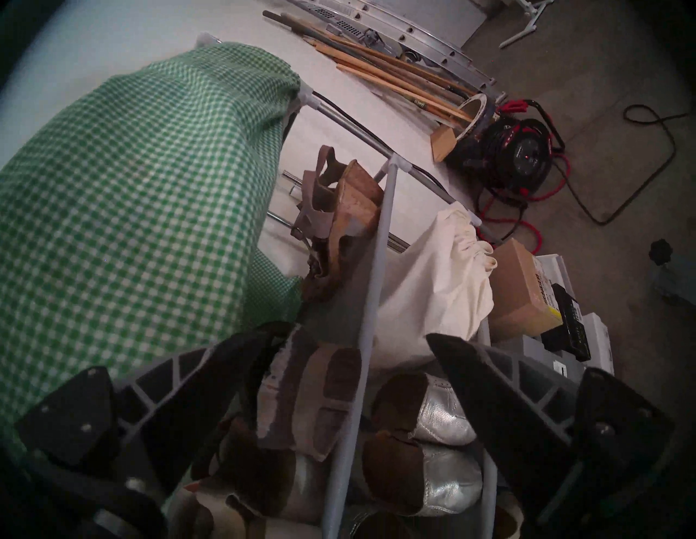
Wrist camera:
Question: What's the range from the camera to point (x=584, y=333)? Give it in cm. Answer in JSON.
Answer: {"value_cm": 45.7}

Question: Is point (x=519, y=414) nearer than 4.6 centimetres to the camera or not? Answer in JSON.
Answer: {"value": false}

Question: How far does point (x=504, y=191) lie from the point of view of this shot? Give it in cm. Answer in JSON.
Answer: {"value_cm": 109.3}

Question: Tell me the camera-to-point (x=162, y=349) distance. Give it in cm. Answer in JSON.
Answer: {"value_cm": 11.7}

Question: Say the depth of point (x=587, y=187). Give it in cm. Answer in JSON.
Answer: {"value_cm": 78.5}

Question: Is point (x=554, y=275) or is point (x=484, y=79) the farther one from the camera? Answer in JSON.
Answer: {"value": "point (x=484, y=79)"}

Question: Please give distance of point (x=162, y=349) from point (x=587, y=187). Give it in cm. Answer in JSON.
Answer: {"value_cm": 119.1}

